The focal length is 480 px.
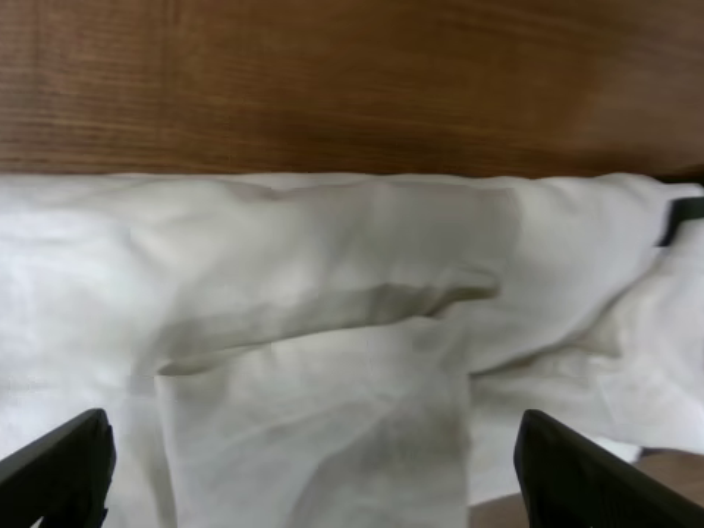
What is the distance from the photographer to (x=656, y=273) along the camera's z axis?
211 mm

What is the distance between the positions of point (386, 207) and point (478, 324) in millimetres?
65

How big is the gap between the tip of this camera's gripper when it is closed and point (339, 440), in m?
0.074

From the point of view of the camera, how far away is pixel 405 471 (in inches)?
6.77

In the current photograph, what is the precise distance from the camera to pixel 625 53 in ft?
0.722

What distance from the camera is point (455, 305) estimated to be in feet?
0.597

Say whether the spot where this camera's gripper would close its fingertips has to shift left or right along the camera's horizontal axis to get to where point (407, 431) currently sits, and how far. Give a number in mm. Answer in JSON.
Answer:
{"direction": "right", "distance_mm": 27}

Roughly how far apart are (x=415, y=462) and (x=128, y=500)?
10.0 cm

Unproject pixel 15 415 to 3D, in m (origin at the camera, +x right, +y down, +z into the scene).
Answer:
(-0.105, 0.047, 0.140)

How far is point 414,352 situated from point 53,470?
0.406ft

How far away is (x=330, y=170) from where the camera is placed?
0.174m

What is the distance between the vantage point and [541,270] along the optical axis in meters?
0.197

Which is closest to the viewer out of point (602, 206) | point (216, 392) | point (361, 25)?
point (216, 392)

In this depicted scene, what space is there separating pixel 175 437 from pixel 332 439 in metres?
0.052

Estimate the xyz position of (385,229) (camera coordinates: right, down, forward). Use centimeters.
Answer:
(1.1, -1.2, 16.2)

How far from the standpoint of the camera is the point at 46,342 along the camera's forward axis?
134 mm

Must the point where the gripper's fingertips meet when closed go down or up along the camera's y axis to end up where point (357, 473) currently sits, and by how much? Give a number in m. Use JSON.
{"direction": "down", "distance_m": 0.039}

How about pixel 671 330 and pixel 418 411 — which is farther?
pixel 671 330

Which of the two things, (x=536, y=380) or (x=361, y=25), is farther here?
(x=536, y=380)

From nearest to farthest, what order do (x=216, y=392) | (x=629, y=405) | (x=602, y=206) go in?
1. (x=216, y=392)
2. (x=602, y=206)
3. (x=629, y=405)

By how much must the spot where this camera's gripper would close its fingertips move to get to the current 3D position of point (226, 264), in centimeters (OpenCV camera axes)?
(-3.0, -3.4, 4.6)

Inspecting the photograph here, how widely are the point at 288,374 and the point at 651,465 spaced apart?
0.229 metres

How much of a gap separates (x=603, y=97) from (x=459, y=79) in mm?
76

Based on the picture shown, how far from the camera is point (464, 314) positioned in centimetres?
18.4

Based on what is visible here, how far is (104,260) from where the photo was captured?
129 mm

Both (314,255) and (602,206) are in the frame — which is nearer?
(314,255)

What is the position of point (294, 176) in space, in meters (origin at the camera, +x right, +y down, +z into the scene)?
(-0.020, -0.030, 0.166)
